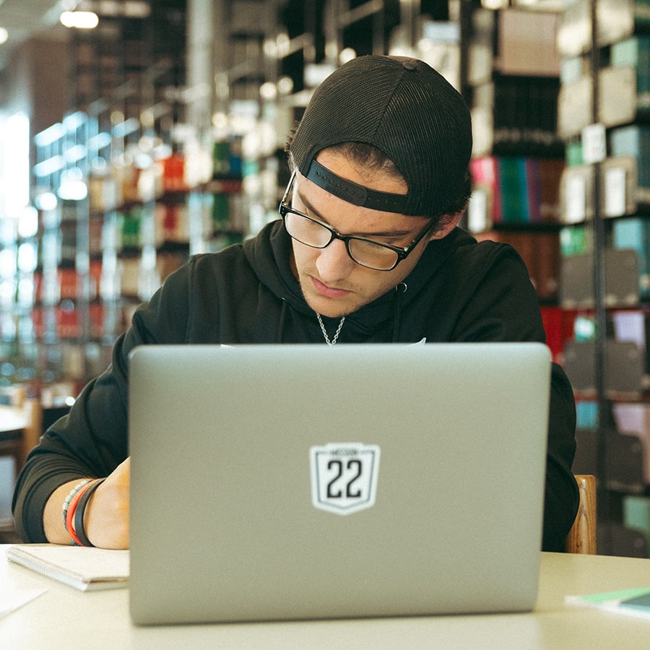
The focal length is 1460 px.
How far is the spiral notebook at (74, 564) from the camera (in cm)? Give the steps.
Opposite edges: (7, 560), (129, 569)
Physical size ≈ 11.8 cm
Apparent size = √((129 - 7)² + (569 - 560)²) = 122 px
Distance from the camera = focal length × physical size / apparent size = 1460 × 11.8 / 122 = 141.2 cm
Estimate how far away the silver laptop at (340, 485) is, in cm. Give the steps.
Opposite edges: (131, 485), (544, 485)
Physical size ≈ 33.4 cm
Apparent size = 544 - 131 = 413 px
Distance from the camera = focal length × physical size / apparent size = 1460 × 33.4 / 413 = 118.1 cm
